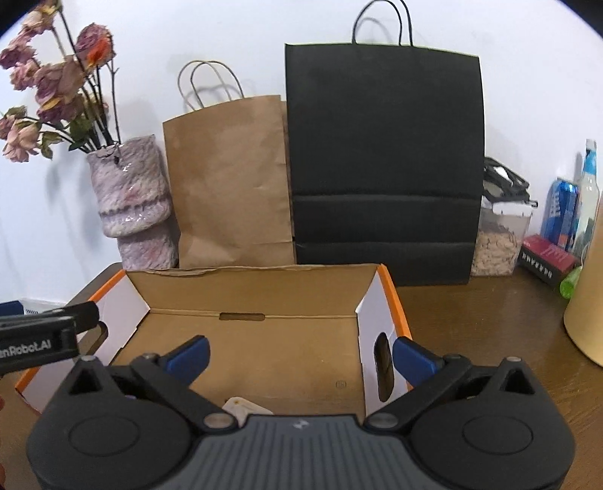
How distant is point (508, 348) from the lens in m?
0.244

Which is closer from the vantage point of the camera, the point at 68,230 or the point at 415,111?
the point at 415,111

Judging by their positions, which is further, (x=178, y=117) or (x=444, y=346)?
(x=178, y=117)

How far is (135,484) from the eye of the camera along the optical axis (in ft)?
0.102

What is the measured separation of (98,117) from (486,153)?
0.642 metres

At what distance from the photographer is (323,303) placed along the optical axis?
314 millimetres

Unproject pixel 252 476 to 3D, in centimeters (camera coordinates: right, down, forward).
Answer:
(-0.9, 3.6, 3.9)

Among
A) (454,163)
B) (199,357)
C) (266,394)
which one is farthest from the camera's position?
(454,163)

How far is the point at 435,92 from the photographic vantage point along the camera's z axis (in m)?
0.255

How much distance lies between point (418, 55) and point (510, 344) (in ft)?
1.170

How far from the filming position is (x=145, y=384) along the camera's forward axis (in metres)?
0.069

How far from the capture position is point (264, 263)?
16.31 inches

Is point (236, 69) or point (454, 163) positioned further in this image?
point (236, 69)

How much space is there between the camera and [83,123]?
281 millimetres

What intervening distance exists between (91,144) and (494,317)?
64.4 centimetres

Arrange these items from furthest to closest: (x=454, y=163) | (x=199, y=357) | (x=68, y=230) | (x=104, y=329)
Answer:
(x=68, y=230) > (x=454, y=163) > (x=104, y=329) > (x=199, y=357)

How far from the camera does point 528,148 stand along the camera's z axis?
13.81 inches

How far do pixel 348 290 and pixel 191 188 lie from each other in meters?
0.288

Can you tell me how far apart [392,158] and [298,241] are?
160mm

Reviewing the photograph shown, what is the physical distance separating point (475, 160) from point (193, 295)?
394mm

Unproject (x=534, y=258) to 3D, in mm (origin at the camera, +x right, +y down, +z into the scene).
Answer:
(394, -23, 353)

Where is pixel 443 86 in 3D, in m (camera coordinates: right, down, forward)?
(0.169, -0.222, 0.249)

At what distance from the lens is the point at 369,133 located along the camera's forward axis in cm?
29.4
